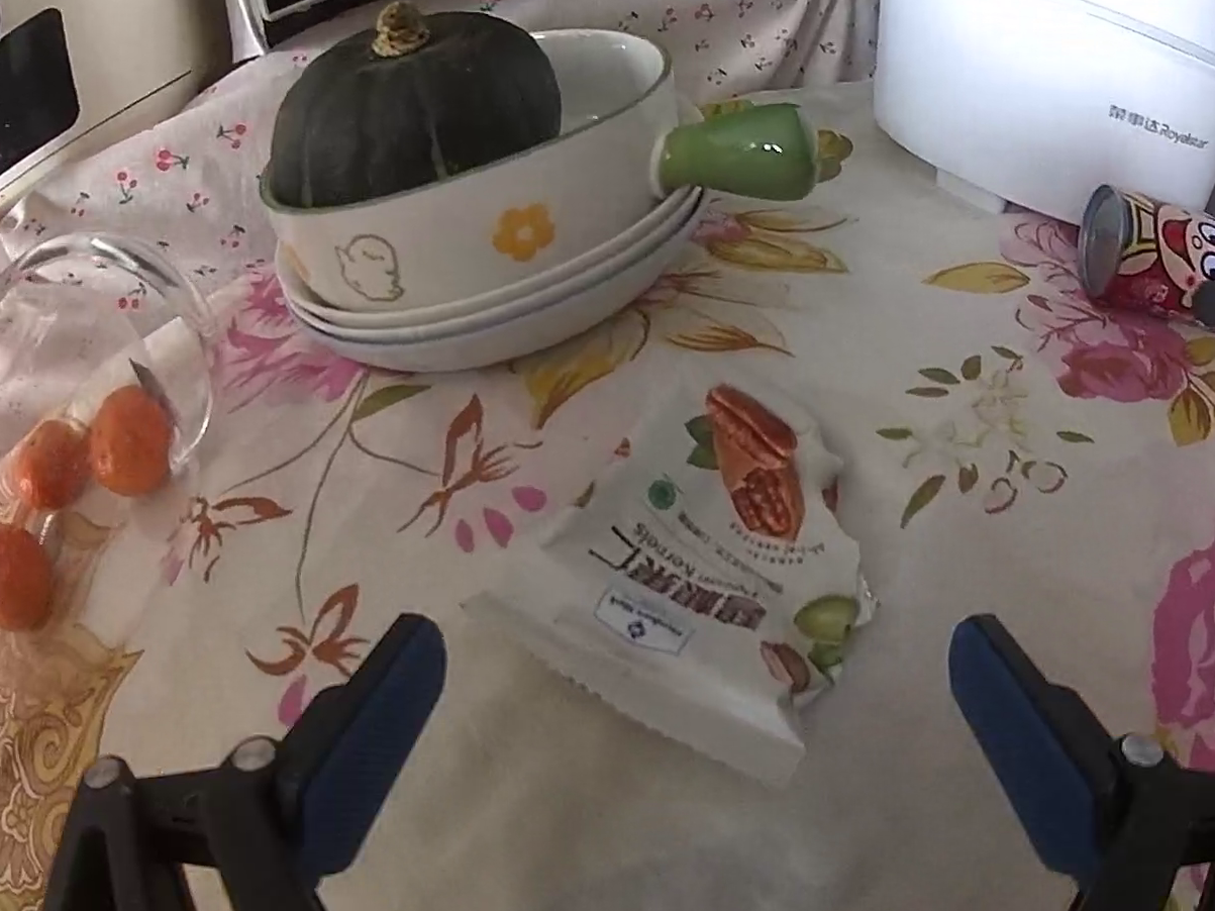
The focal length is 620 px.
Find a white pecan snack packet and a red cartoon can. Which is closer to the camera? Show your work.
White pecan snack packet: at (702, 590), depth: about 13.6 cm
Red cartoon can: at (1145, 252), depth: about 19.3 cm
Compare the depths: 13.6 < 19.3
Closer to the camera: white pecan snack packet
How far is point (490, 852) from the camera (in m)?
0.104
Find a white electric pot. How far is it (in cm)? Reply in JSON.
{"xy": [1067, 33], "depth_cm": 18.1}
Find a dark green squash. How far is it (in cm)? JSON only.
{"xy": [416, 102], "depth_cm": 13.8}
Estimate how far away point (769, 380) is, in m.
0.188
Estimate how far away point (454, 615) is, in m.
0.140
